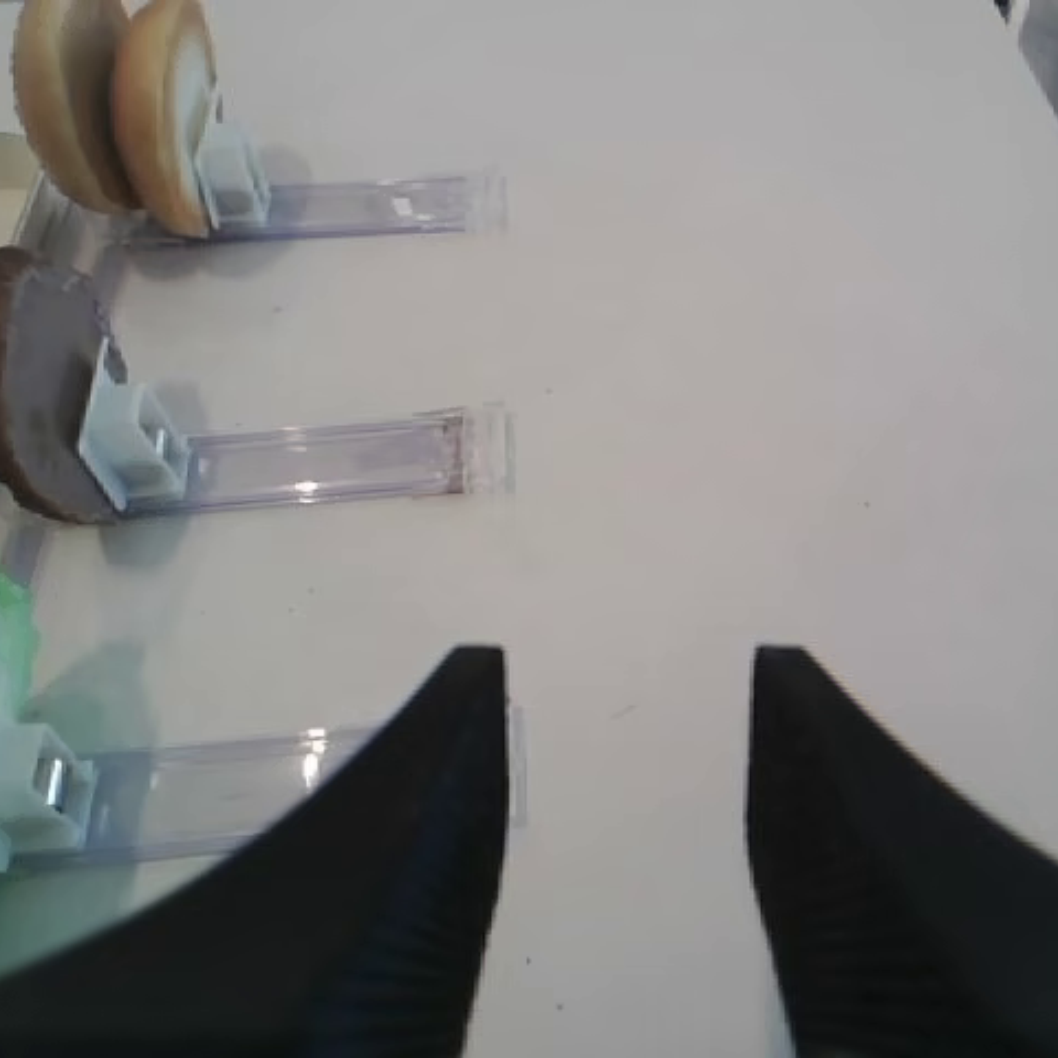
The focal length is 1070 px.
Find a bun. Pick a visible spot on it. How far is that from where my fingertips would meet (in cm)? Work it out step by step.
Where the fingertips would meet: pixel (626, 716), depth: about 12.2 cm
Bun: pixel (166, 67), depth: about 41.2 cm
Forward = object depth - fingertip depth = 41.2 - 12.2 = 29.0 cm
Right of the fingertips: about -17.6 cm
Down from the fingertips: about -18.8 cm
Total distance = sqrt(forward^2 + right^2 + down^2) = sqrt(29.0^2 + (-17.6)^2 + (-18.8)^2) = 38.8 cm
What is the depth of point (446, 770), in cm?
8.9
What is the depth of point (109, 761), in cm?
33.6
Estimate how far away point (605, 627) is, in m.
0.360
